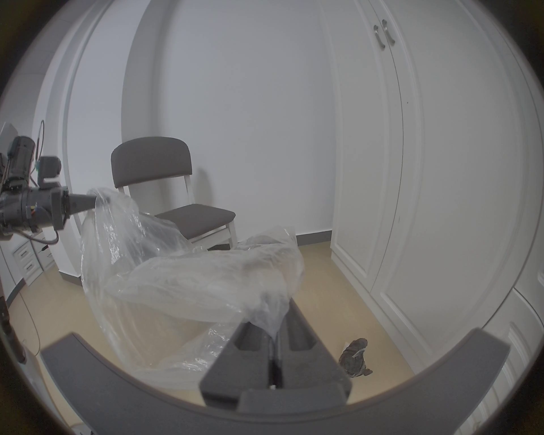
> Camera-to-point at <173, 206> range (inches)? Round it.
33
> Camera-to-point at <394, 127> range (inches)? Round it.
13
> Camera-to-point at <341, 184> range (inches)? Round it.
27
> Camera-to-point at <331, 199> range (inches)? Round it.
39
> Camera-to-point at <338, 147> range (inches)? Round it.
26
